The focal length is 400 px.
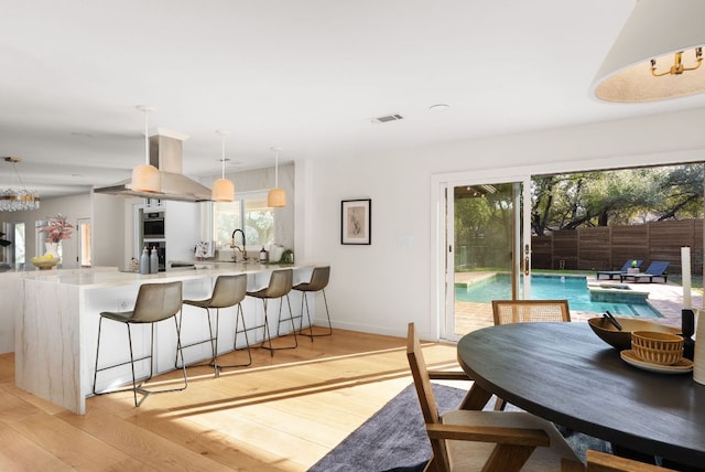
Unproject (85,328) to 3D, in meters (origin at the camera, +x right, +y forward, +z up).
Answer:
(-1.95, 2.92, -0.67)

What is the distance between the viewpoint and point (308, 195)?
570 cm

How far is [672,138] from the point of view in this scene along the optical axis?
3633 mm

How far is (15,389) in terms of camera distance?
10.9 feet

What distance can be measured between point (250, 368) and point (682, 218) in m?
13.0

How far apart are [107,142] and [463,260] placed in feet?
14.5

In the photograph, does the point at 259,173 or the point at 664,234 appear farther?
the point at 664,234

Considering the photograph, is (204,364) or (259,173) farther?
(259,173)

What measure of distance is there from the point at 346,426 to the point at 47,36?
2.94 meters

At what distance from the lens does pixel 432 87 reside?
3.06m

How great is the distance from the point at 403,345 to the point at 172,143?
3.41 meters

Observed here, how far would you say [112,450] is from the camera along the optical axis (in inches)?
92.2

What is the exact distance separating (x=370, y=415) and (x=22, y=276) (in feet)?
13.8

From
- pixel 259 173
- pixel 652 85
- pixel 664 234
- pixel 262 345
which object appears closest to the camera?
pixel 652 85

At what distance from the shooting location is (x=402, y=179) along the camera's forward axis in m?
5.02

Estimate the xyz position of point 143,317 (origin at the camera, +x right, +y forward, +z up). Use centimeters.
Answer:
(-158, 302, -61)

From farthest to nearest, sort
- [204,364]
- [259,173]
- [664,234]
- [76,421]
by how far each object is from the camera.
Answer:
[664,234] → [259,173] → [204,364] → [76,421]

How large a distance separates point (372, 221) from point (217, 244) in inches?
121

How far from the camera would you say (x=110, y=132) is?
424 centimetres

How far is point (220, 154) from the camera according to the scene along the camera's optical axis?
545cm

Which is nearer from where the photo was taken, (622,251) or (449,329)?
(449,329)

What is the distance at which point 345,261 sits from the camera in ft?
18.0

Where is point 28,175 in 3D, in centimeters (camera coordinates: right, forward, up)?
(-576, 709, 107)
